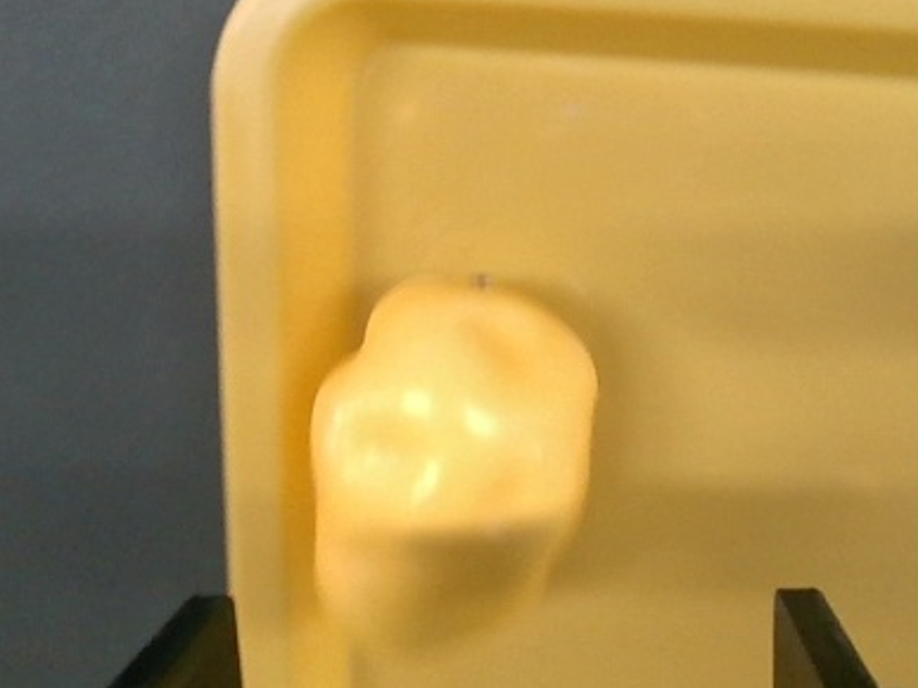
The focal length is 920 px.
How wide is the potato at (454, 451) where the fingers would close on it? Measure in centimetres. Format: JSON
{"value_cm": 6.5}
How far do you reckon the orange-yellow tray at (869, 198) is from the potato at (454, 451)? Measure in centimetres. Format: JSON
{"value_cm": 12.1}
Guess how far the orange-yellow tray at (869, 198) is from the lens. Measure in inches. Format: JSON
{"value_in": 9.1}
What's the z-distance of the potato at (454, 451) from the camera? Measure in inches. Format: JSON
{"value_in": 7.9}
